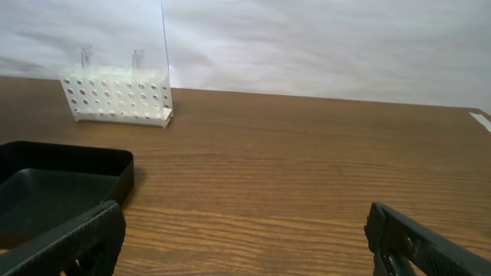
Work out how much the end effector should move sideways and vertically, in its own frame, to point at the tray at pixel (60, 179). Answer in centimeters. The gripper should go 25.9 centimeters left and 13.7 centimeters down.
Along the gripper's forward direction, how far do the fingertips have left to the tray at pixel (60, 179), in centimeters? Estimated 20.1 centimeters.
